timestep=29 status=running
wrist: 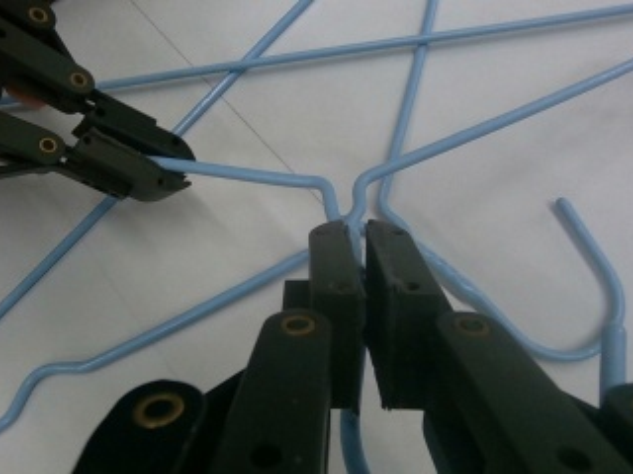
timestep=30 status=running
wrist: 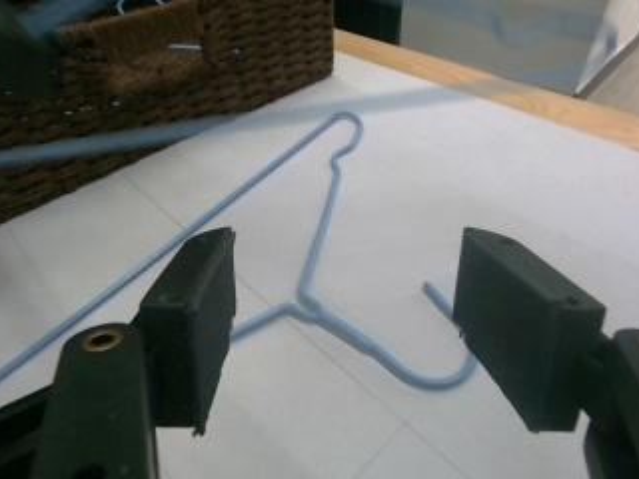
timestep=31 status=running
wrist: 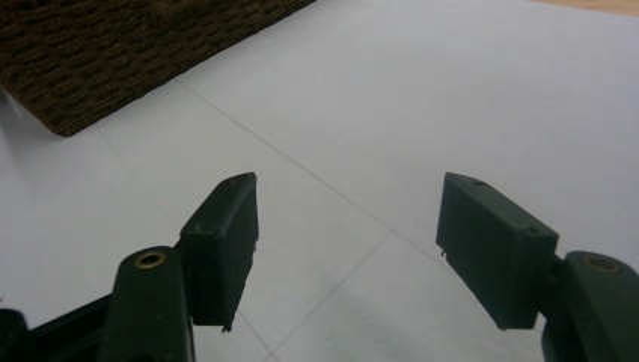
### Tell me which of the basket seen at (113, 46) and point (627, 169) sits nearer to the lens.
Point (627, 169)

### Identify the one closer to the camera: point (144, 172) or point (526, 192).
Point (526, 192)

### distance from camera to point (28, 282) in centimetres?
21.3 centimeters

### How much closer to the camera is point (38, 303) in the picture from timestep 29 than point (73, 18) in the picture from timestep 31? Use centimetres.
8.8 centimeters

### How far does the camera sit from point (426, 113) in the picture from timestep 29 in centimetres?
19.5 centimeters

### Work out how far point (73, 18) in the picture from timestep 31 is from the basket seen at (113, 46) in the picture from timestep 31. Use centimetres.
3.5 centimeters

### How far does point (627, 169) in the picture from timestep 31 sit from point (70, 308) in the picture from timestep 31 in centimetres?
33.9 centimeters

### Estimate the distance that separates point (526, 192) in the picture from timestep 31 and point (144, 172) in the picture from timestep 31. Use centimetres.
27.3 centimeters

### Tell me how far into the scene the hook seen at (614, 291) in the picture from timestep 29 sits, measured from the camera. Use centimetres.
16.6 centimeters

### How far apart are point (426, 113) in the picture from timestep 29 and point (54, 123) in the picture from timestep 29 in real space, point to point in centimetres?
18.0 centimeters

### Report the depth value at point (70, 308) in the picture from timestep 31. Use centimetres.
19.5 centimeters

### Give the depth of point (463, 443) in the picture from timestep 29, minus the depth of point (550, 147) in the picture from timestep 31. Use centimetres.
-14.9 centimeters

